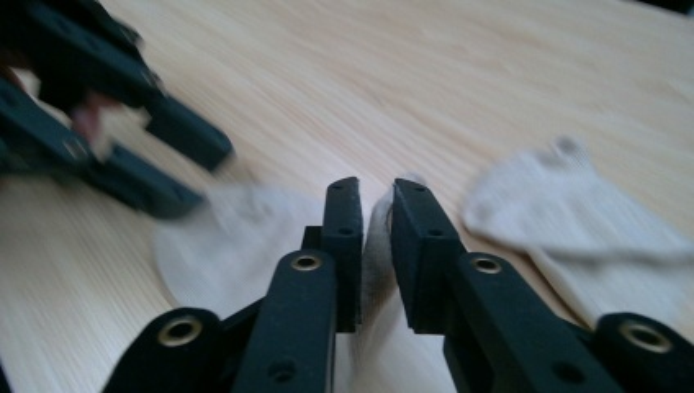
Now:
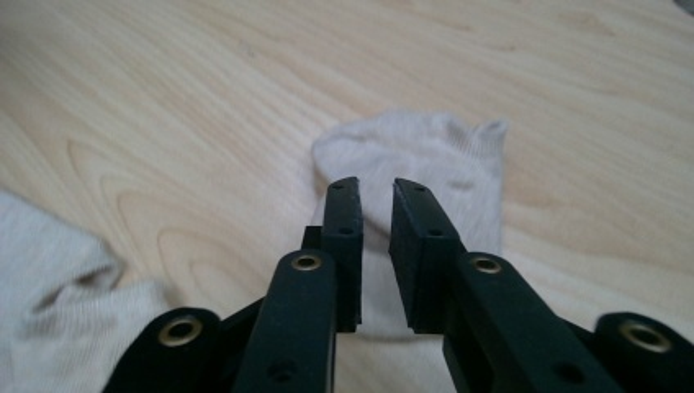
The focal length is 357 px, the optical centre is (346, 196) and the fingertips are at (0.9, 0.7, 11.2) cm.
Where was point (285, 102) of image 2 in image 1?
[414, 141]
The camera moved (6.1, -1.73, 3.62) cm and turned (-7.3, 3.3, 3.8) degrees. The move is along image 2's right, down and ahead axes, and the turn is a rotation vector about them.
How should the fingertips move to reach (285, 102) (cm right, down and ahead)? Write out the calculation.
In image 1: (414, 141)
Lens distortion: small
Corrected for the turn = (414, 141) rotated by (7.3, -3.3, -3.8) degrees = (389, 90)
Disparity in x = 389 - 285 = 104 px
Pixels from centre = 389 - 346 = 43 px
Depth = (focal length * move right - pixels from centre * move ahead) / disparity = (357 * 6.1 - 43 * 3.62) / 104 = (2177.7 - 155.66) / 104 = 2022.04 / 104 = 19.4 cm
Right of the camera = (x - centre x) * depth / focal length = (285 - 346) * 19.4 / 357 = -3.3 cm
Down from the camera = (y - centre y) * depth / focal length = (102 - 196) * 19.4 / 357 = -5.1 cm
From the fingertips = (right, down, depth) - fingertips = (-3.3, -5.1, 19.4) - (0.9, 0.7, 11.2) = (-4.2, -5.8, 8.2) cm
Between the fingers? no
